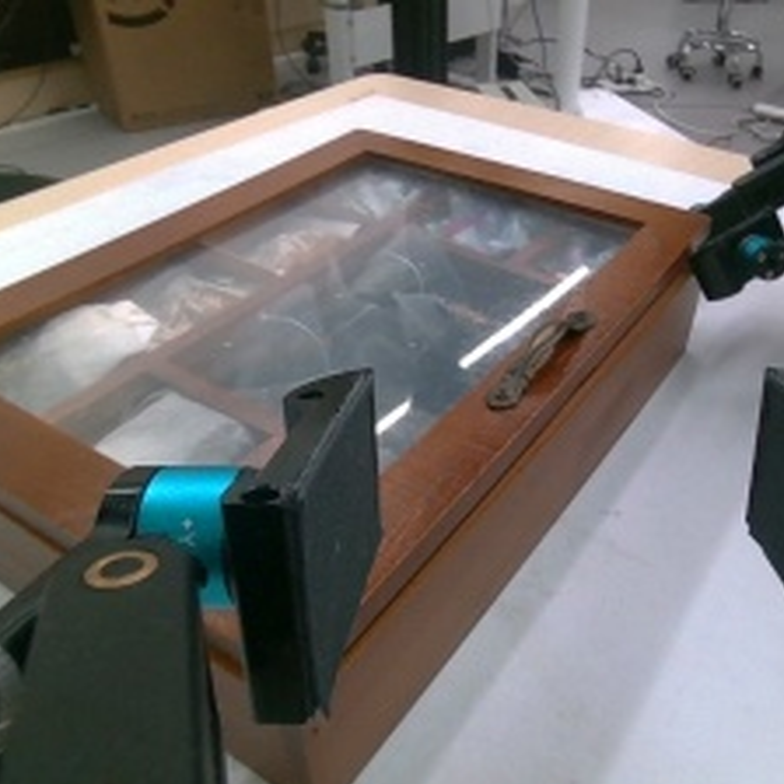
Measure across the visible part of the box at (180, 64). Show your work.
True span ≈ 56.9 cm
Edge pixels: (85, 64), (271, 64)
Apparent span = 271 − 85 = 186 px
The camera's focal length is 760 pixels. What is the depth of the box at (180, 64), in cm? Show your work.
Depth = focal length × true span / apparent span = 760 × 56.9 / 186 = 232.5 cm
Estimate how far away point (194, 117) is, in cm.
250.1
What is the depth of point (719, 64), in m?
3.31
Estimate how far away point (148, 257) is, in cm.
29.6
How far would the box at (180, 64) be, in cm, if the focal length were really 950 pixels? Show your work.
Depth = focal length × true span / apparent span = 950 × 56.9 / 186 = 290.6 cm
